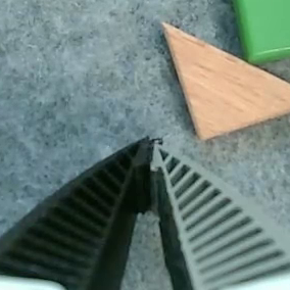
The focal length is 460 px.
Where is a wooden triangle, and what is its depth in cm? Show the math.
Position in the image: (233, 85)
Edges: (204, 139), (242, 60)
Size in pixels = sqrt((242 - 204)**2 + (139 - 60)**2) = 88 px
Physical size ~ 2.4 cm
Distance = focal length * physical size / size in pixels = 460 * 2.4 / 88 = 12.5 cm
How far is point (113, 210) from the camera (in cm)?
9.9
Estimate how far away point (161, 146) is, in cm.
12.3
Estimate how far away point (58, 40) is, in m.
0.138
